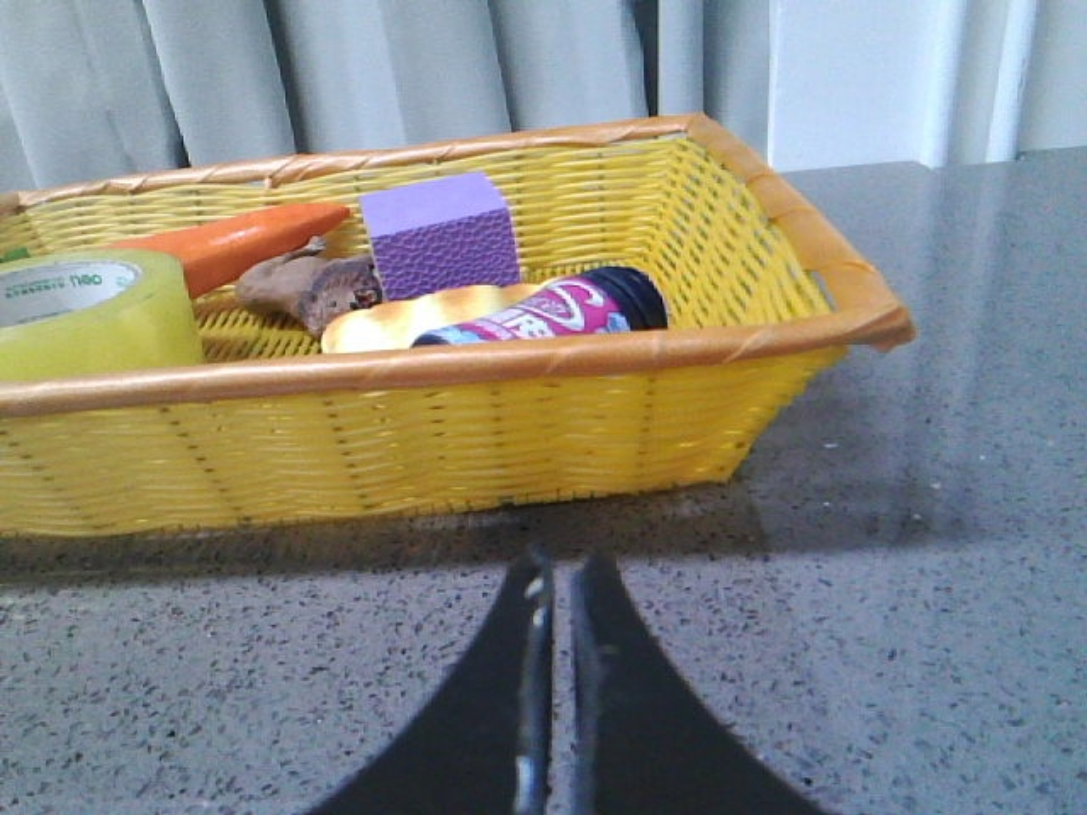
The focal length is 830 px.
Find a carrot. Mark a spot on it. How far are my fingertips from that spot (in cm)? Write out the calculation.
Where the fingertips would meet: at (554, 615), depth ≈ 11.7 cm
Carrot: at (216, 250), depth ≈ 41.4 cm
Ahead = object depth − fingertip depth = 41.4 − 11.7 = 29.7 cm
Right of the fingertips ≈ -16.6 cm
Down from the fingertips ≈ -10.1 cm
Total distance = √(ahead² + right² + down²) = √(29.7² + (-16.6)² + (-10.1)²) = 35.5 cm
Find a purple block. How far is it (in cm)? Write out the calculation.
Pixel: (444, 230)
Edges: (372, 250), (512, 224)
Size in pixels = √((512 − 372)² + (250 − 224)²) = 142 px
Physical size ≈ 5.9 cm
Distance = focal length × physical size / size in pixels = 830 × 5.9 / 142 = 34.5 cm
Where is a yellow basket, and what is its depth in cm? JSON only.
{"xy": [277, 432], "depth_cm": 21.5}
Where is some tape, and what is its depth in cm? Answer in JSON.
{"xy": [99, 309], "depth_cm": 30.2}
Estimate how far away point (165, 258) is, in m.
0.35
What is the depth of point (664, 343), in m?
0.19
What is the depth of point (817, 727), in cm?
18.5
